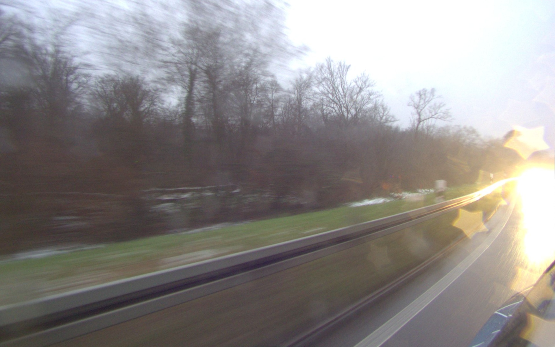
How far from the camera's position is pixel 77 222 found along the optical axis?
8817mm

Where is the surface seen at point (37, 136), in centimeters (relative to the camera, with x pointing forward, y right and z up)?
(864, -711, 97)

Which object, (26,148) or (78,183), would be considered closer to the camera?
(78,183)

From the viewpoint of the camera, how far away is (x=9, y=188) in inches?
291

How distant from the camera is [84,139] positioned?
10280 mm

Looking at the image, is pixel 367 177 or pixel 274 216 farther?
pixel 367 177

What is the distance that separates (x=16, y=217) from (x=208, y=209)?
5309 millimetres

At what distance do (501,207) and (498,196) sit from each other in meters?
4.99

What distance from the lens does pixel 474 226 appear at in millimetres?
7250

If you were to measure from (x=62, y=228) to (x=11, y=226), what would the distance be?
58.8 inches

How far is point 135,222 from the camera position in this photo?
9368 millimetres

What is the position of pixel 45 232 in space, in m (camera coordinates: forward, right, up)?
(7.92, -6.30, -1.65)

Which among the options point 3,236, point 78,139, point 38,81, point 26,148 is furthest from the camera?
point 78,139

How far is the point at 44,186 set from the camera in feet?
28.0

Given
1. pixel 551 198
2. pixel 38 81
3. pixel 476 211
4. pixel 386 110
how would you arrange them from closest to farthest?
1. pixel 38 81
2. pixel 476 211
3. pixel 551 198
4. pixel 386 110

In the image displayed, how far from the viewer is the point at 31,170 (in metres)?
8.16

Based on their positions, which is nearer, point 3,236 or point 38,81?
point 3,236

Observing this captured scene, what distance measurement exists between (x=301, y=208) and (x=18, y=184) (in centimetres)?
1011

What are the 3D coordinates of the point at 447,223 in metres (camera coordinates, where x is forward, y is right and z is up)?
(7.27, 4.42, -1.30)

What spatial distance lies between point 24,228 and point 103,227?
1937mm

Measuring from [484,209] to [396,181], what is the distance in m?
13.4

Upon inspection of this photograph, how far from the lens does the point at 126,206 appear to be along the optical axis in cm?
924

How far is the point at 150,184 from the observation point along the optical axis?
953 centimetres
